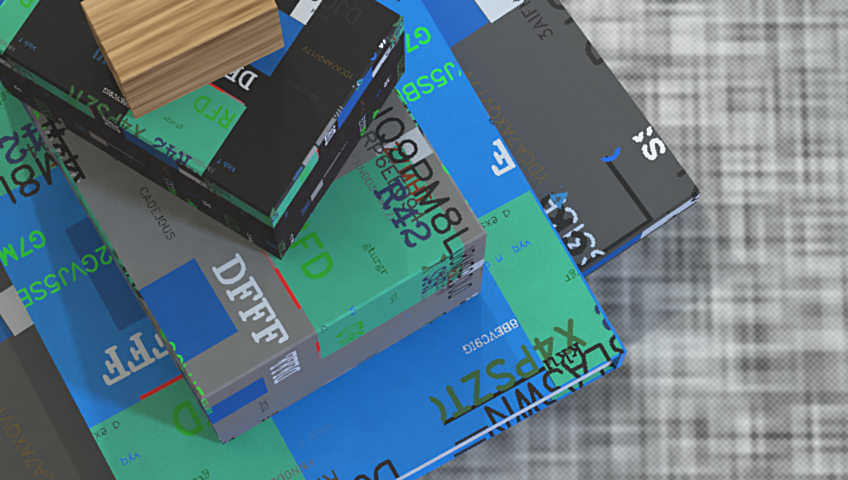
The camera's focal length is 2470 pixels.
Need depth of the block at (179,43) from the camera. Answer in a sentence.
The block at (179,43) lies at roughly 619 mm from the camera.

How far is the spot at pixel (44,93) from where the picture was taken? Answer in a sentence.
The range from the camera to the spot at pixel (44,93) is 669 mm.

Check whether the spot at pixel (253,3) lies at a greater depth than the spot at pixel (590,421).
no

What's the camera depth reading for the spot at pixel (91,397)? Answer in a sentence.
Looking through the camera, the spot at pixel (91,397) is about 761 mm away.

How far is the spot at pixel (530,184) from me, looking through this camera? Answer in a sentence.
The picture puts the spot at pixel (530,184) at a depth of 803 mm.

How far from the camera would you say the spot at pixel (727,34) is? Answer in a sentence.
The camera's distance to the spot at pixel (727,34) comes out to 830 mm.

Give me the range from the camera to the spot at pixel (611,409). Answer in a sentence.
The estimated depth of the spot at pixel (611,409) from the camera is 800 mm.

